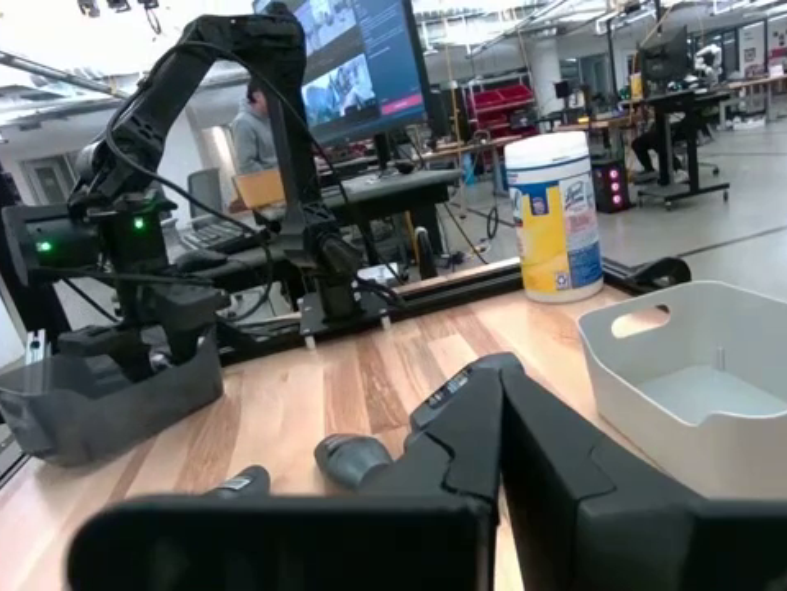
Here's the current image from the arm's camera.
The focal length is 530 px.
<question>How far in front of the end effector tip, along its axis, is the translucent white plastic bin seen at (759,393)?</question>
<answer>About 27.3 centimeters.</answer>
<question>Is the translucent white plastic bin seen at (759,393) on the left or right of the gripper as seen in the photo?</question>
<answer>Right.</answer>
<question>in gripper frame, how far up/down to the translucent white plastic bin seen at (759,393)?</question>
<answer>Down by 16.4 centimeters.</answer>
